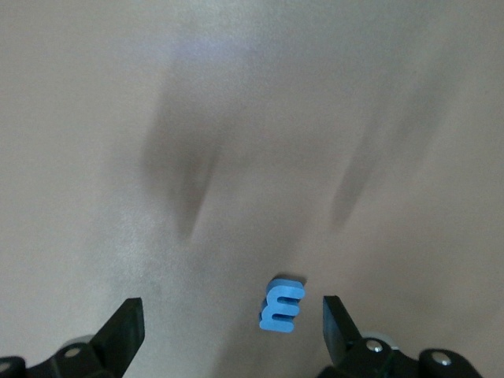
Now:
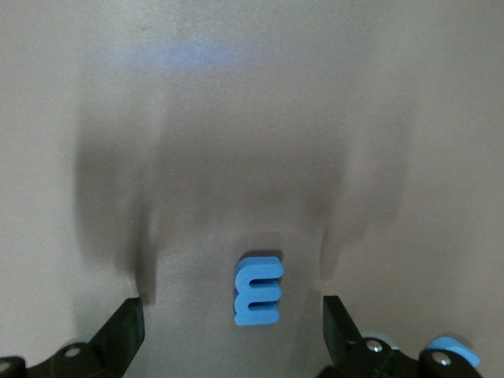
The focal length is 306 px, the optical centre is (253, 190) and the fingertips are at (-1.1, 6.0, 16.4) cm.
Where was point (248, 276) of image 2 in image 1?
[277, 294]
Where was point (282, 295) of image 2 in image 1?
[298, 312]
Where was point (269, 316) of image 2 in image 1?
[287, 326]
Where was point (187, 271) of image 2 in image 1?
[223, 280]
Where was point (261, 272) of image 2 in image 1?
[288, 292]
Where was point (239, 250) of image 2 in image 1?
[272, 270]
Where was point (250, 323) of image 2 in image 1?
[271, 329]
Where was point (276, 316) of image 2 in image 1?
[291, 327]
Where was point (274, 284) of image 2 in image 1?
[295, 303]
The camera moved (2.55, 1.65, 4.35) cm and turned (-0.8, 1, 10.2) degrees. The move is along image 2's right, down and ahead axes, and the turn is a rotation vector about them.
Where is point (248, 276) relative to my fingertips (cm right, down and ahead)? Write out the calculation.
Match in image 1: (277, 294)
Lens distortion: small
With the camera's turn undone = (277, 294) rotated by (0.8, -1, -10.2) degrees = (289, 284)
Disparity in x = 289 - 248 = 41 px
Pixels from centre = 289 - 253 = 36 px
Depth = (focal length × move right - pixels from centre × move ahead) / disparity = (306 × 2.55 - 36 × 4.35) / 41 = (780.3 - 156.6) / 41 = 623.7 / 41 = 15.2 cm
Right of the camera = (x - centre x) × depth / focal length = (248 - 253) × 15.2 / 306 = -0.2 cm
Down from the camera = (y - centre y) × depth / focal length = (276 - 190) × 15.2 / 306 = 4.3 cm
From the fingertips = (right, down, depth) - fingertips = (-0.2, 4.3, 15.2) - (-1.1, 6.0, 16.4) = (0.9, -1.7, -1.2) cm
Between the fingers? maybe
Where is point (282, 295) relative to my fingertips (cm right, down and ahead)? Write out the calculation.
Match in image 1: (298, 312)
Lens distortion: small
With the camera's turn undone = (298, 312) rotated by (0.8, -1, -10.2) degrees = (313, 297)
Disparity in x = 313 - 282 = 31 px
Pixels from centre = 313 - 253 = 60 px
Depth = (focal length × move right - pixels from centre × move ahead) / disparity = (306 × 2.55 - 60 × 4.35) / 31 = (780.3 - 261) / 31 = 519.3 / 31 = 16.8 cm
Right of the camera = (x - centre x) × depth / focal length = (282 - 253) × 16.8 / 306 = 1.6 cm
Down from the camera = (y - centre y) × depth / focal length = (295 - 190) × 16.8 / 306 = 5.8 cm
From the fingertips = (right, down, depth) - fingertips = (1.6, 5.8, 16.8) - (-1.1, 6.0, 16.4) = (2.7, -0.2, 0.4) cm
Between the fingers? maybe
